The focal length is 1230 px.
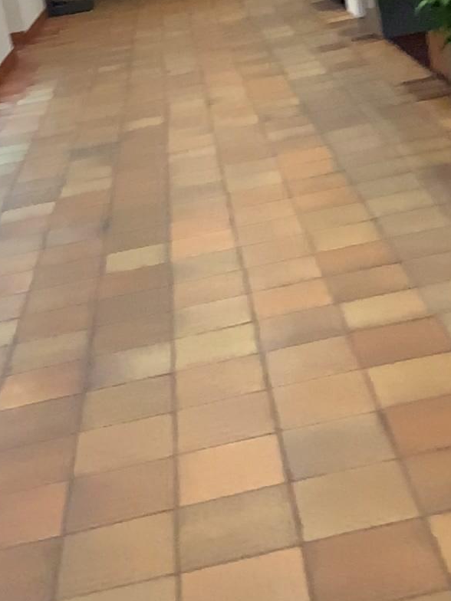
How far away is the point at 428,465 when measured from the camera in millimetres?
2703

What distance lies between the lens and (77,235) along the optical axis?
16.0 feet

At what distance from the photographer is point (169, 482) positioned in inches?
113

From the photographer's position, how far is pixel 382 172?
480 centimetres

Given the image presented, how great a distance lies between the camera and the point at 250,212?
184 inches

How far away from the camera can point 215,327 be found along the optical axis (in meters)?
3.72

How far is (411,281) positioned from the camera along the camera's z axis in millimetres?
3725
